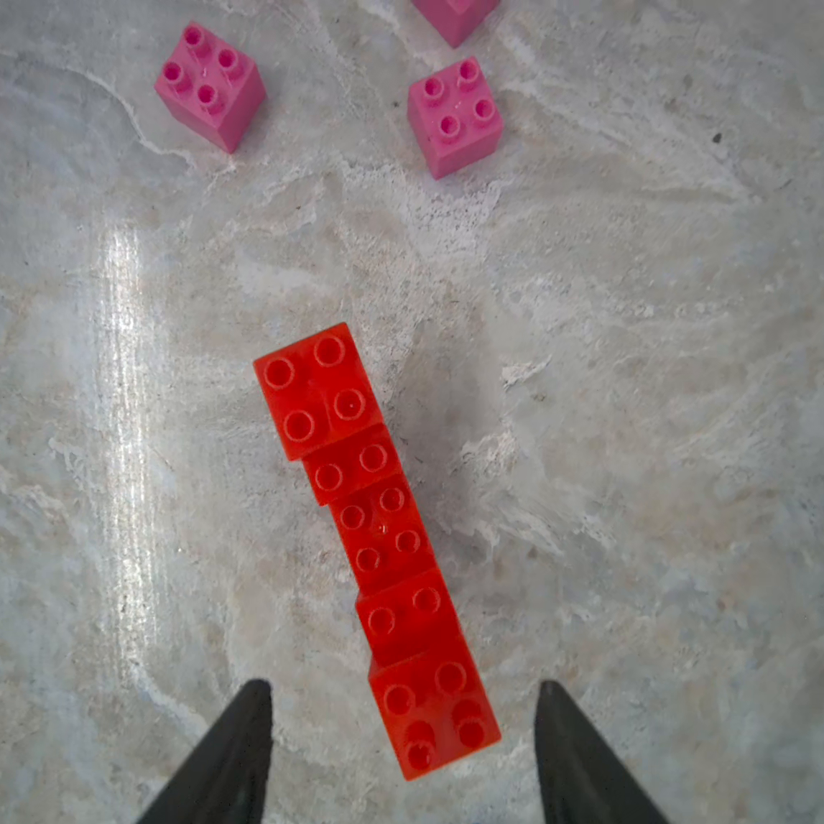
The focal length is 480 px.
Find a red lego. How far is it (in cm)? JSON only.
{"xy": [314, 381], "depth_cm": 14.7}
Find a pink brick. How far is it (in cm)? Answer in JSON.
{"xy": [208, 85], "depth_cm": 19.8}
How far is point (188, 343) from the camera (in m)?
0.221
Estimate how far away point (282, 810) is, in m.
0.225
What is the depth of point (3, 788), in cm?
22.0
